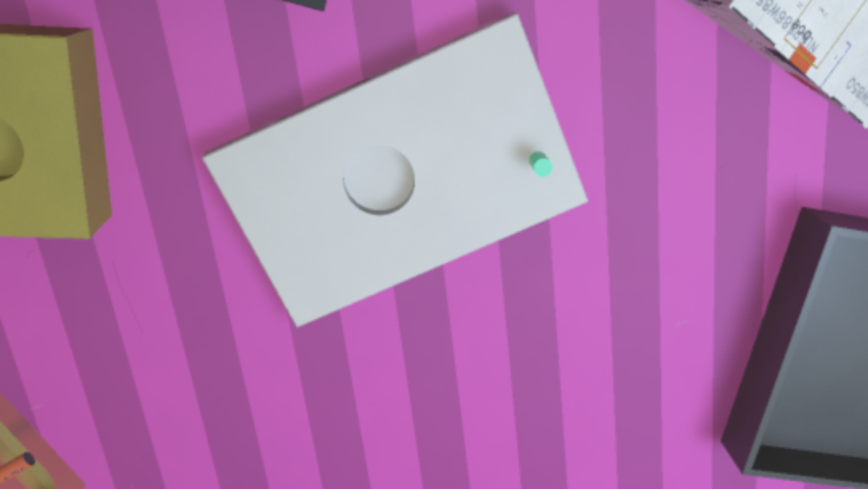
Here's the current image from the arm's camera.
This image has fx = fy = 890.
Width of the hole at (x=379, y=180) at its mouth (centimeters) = 2.2
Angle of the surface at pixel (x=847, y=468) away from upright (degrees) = 0
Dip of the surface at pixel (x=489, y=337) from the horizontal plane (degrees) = 0
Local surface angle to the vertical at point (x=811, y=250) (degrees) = 0
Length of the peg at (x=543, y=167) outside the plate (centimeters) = 1.0
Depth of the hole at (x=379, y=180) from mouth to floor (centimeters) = 0.6
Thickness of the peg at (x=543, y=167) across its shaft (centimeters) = 0.6
